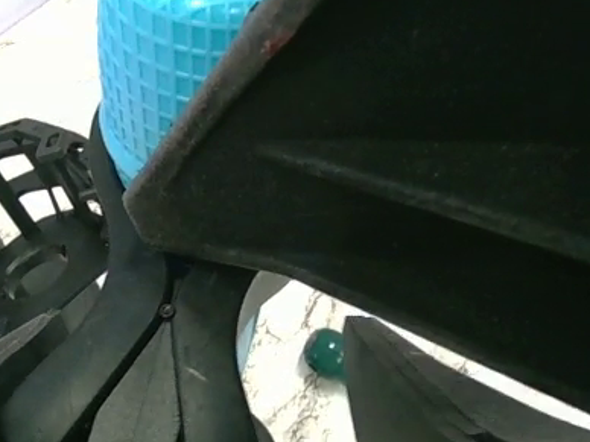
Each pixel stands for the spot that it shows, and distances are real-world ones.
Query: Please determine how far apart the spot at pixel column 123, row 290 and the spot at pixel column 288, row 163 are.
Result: 49 mm
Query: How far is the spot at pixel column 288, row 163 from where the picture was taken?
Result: 78 mm
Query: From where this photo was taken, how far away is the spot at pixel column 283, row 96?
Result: 71 mm
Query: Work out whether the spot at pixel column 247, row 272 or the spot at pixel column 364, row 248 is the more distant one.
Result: the spot at pixel column 247, row 272
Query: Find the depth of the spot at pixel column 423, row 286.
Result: 81 mm
